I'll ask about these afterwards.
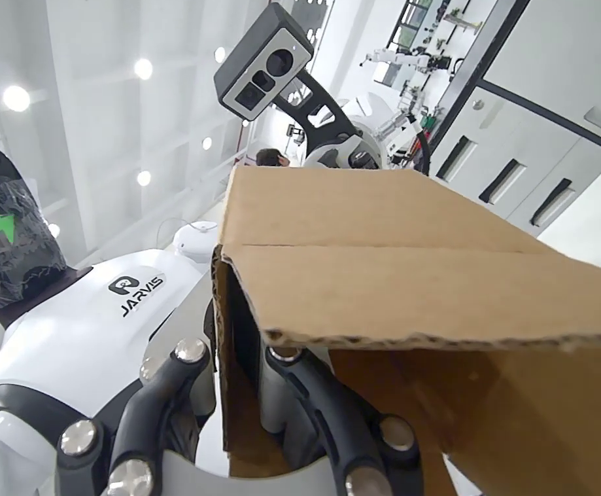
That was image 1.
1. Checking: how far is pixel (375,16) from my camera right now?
Approximately 5.73 m.
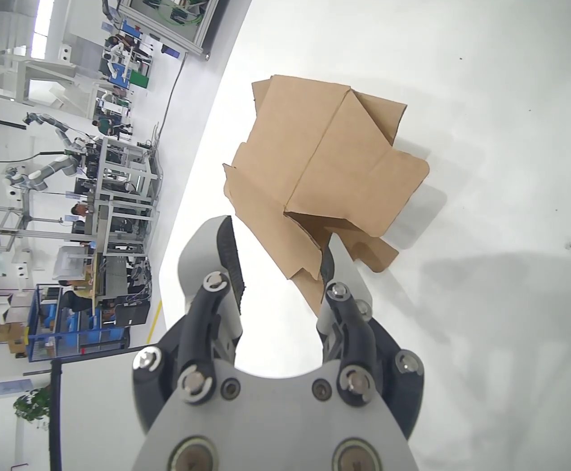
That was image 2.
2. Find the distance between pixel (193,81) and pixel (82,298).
Approximately 3.86 m.
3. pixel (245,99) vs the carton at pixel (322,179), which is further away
Pixel (245,99).
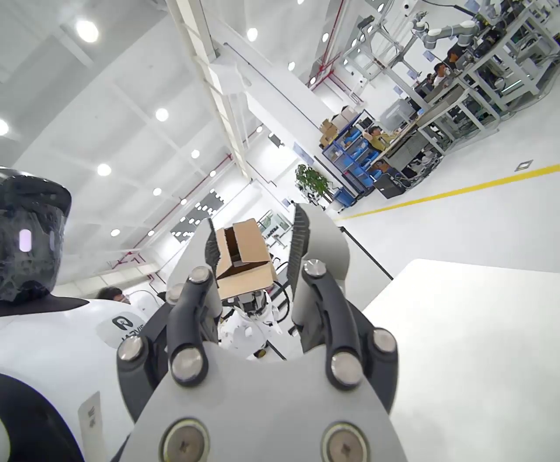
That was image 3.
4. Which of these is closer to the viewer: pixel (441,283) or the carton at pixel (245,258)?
The carton at pixel (245,258).
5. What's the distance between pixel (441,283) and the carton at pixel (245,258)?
Approximately 0.67 m.
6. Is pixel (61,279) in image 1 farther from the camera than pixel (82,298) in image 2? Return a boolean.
False
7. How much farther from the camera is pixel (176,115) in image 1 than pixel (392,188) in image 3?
1.00 m.
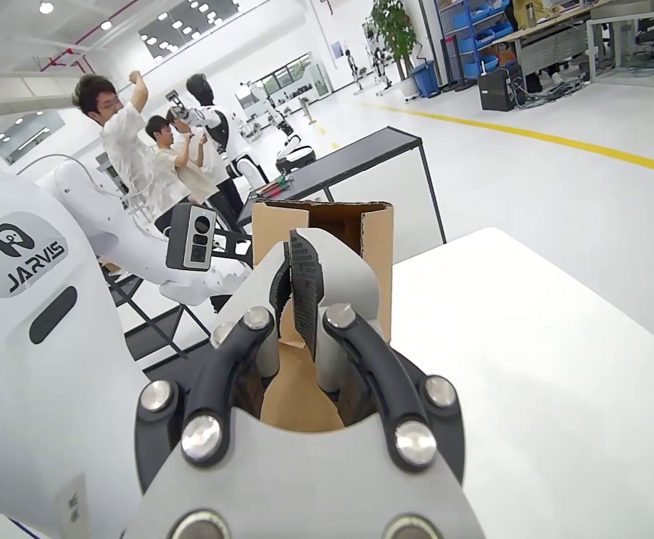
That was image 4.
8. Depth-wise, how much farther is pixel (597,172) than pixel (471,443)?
Approximately 1.34 m.
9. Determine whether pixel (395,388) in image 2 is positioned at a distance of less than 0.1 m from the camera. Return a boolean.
True
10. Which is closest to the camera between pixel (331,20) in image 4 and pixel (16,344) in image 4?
Pixel (16,344) in image 4.
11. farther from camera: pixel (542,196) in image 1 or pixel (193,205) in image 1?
Pixel (193,205) in image 1.
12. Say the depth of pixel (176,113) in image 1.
Approximately 4.67 m.
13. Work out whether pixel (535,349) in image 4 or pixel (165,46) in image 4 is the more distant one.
Pixel (165,46) in image 4.
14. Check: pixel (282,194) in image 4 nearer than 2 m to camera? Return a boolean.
True
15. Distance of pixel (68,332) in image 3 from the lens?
Approximately 0.29 m.
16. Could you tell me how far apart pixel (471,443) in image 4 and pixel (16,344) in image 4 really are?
Approximately 0.57 m.
